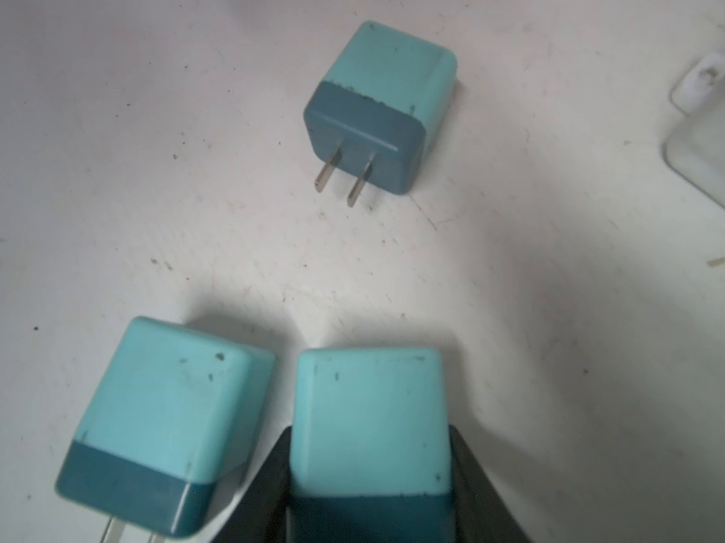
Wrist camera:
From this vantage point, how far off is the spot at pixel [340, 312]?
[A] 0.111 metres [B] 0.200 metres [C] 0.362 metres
A
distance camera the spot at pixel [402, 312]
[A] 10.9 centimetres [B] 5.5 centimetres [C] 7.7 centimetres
A
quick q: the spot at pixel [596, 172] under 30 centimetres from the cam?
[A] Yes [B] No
A
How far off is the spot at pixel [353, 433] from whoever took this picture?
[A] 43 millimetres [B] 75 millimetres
B
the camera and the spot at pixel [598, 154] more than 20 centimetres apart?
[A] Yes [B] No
B
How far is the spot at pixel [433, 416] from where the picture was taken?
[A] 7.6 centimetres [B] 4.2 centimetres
A
